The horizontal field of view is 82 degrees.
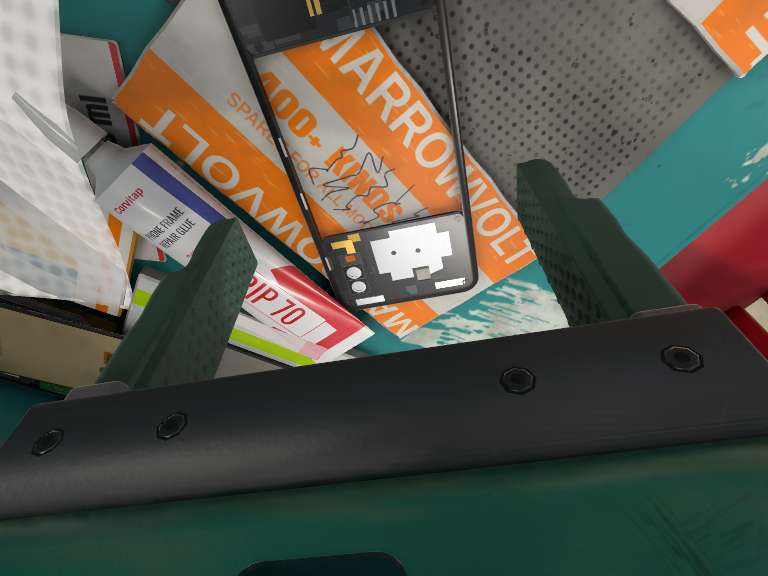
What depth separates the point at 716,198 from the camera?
0.204 metres

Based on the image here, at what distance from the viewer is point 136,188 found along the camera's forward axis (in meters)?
0.170

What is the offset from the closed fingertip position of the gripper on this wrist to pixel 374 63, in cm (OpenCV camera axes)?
(-0.1, -5.8, 1.1)

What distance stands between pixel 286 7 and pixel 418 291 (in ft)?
0.440

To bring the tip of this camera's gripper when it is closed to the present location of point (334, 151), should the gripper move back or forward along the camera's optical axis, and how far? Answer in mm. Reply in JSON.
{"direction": "forward", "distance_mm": 32}

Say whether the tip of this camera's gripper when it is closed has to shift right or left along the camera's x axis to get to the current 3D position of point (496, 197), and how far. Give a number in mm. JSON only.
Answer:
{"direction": "right", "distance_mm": 52}

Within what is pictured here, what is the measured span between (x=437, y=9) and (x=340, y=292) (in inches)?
5.15

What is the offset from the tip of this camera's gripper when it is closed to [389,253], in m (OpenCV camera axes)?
(0.005, 0.008, 0.061)

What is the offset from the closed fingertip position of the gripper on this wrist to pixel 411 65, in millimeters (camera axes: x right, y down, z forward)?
(13, -60, 17)

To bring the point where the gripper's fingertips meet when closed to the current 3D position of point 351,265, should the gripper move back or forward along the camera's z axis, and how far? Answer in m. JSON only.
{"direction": "forward", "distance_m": 0.066}

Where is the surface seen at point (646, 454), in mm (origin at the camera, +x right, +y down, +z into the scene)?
(29, 19, 49)

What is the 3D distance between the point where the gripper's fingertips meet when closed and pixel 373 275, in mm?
72

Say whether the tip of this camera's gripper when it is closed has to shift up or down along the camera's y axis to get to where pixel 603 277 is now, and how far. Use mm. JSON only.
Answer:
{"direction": "down", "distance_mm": 22}

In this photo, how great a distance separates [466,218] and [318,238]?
0.069 meters

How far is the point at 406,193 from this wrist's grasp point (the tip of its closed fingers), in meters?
0.049

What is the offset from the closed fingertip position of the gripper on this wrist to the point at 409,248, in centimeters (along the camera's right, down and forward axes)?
(1.4, 0.6, 5.9)

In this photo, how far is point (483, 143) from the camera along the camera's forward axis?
18.6 cm

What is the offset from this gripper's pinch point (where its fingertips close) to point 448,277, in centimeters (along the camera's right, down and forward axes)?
(3.5, 1.9, 7.0)

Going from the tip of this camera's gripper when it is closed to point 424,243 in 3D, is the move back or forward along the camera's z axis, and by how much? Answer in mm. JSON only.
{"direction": "forward", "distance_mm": 57}

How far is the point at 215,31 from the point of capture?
6.11 inches
